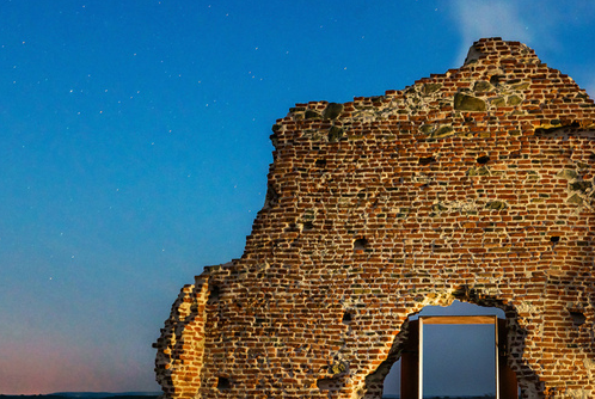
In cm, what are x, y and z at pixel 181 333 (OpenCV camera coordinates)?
(-173, 201, 1195)

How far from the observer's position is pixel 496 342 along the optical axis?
1252 cm

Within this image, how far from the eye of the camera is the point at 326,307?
11.6 meters

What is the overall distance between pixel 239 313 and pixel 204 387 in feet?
3.92

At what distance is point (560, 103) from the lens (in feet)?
37.8

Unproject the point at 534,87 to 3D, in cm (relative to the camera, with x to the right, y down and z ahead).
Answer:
(357, -168, 1162)

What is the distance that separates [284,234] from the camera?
39.5ft

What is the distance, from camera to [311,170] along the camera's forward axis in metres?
12.2

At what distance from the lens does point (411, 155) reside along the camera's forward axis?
11820 mm

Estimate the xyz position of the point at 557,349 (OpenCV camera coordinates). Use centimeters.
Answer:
(364, 210, 1088)

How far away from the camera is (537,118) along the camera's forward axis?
453 inches

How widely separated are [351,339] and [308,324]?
0.68 meters

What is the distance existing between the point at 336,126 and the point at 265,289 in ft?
8.98

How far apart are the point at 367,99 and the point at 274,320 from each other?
144 inches

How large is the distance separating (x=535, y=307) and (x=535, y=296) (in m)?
0.15

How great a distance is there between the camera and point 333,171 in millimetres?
12073

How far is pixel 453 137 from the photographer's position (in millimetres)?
11722

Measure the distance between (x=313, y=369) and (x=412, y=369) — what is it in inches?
103
